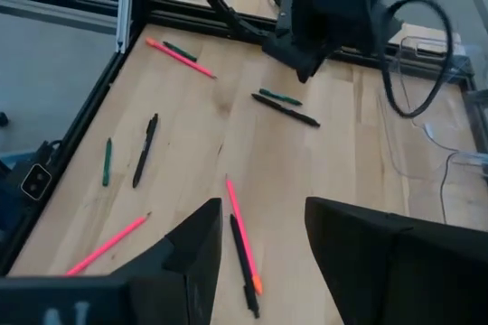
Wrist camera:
Scanning the image like a line of Arabic text, which would you come to first, the black pencil near (249,285) or the pink pencil near (141,220)?
The black pencil
Measuring in pixels up from the bottom edge of the photo, is the black pencil near (249,285) at a lesser height than the pink pencil near (141,220)?
Yes
If the black pencil near (249,285) were shoved sideways into the pink pencil near (141,220), which side of the black pencil near (249,285) would take the hit, left or right, as the camera sees it?
Left
